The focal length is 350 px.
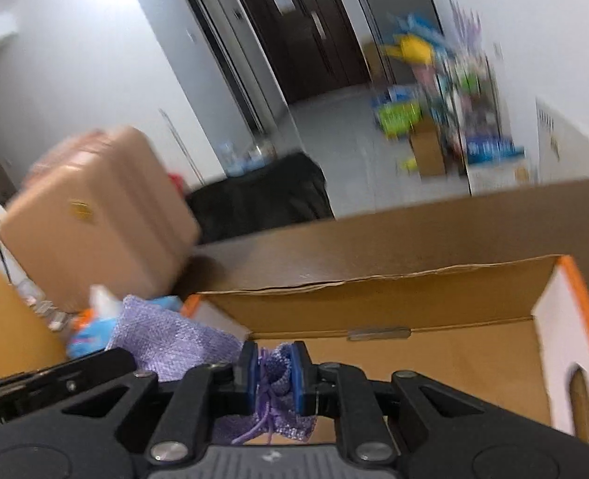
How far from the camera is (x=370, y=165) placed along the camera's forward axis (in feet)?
7.51

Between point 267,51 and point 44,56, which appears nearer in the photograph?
point 44,56

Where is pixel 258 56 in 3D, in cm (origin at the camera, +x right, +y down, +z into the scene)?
(-41.3, -230.4, 394.1)

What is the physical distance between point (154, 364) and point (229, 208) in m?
0.99

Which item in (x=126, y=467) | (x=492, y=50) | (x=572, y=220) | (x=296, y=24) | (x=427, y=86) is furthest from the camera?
(x=296, y=24)

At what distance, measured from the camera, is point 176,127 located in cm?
253.1

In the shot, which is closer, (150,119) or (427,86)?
(427,86)

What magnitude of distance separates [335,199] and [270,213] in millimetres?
1059

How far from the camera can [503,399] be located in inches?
8.03

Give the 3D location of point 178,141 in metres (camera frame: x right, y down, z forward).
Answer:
(-0.918, -0.800, 2.607)

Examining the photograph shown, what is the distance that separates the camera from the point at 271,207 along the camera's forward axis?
3.652 ft

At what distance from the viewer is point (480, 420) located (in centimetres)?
5.9

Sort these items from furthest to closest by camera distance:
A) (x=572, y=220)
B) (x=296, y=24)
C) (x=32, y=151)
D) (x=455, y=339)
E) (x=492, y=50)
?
(x=296, y=24)
(x=32, y=151)
(x=492, y=50)
(x=572, y=220)
(x=455, y=339)

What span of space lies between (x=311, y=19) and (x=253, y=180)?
11.965 feet

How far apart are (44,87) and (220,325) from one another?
11.189 feet

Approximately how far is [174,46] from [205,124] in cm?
71.9

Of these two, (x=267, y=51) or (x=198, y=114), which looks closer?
(x=198, y=114)

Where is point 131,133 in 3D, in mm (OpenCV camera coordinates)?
(-222, -151, 429)

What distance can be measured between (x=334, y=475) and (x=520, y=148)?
65.54 inches

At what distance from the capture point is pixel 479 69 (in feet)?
4.61

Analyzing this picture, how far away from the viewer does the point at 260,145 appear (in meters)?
3.12

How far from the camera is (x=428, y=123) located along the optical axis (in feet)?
6.25

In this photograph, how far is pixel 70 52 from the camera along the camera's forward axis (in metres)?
2.18
